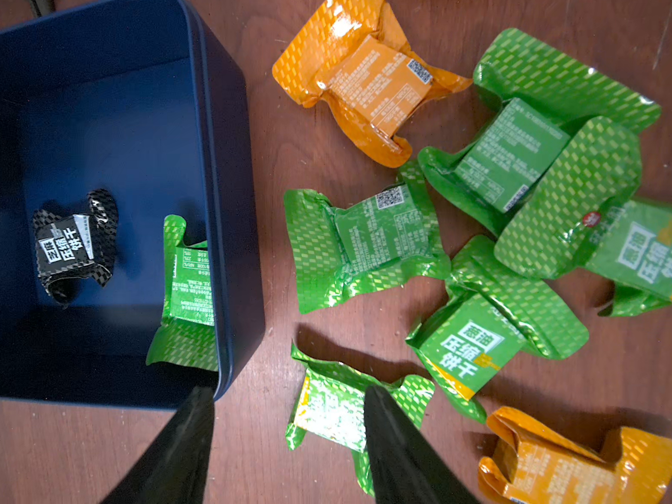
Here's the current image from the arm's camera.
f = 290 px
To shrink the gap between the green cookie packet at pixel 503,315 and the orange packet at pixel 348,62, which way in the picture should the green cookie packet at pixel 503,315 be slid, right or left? left
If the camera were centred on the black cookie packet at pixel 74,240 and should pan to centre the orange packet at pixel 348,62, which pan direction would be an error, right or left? left
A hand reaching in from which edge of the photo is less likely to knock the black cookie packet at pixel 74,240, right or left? right
